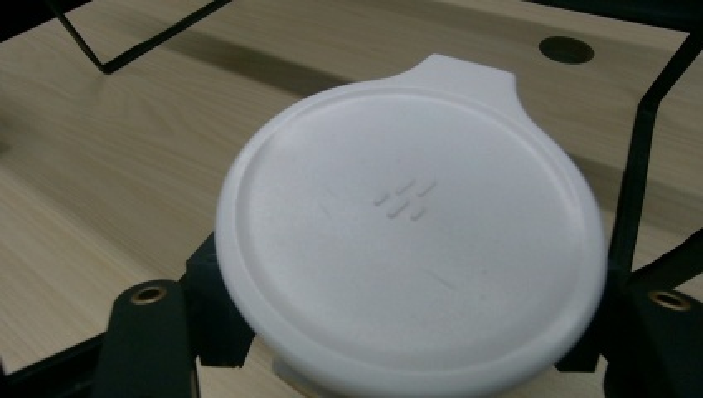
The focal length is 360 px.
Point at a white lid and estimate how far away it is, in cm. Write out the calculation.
Pixel: (408, 231)
Opposite edges: (234, 300), (583, 184)
Apparent span = sqrt((583 - 234)**2 + (300 - 184)**2) = 368 px
Real span ~ 7.6 cm
Distance from the camera = focal length * real span / apparent span = 360 * 7.6 / 368 = 7.4 cm
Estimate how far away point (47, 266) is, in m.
0.219
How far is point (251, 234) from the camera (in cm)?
7.2
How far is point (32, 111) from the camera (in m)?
0.316
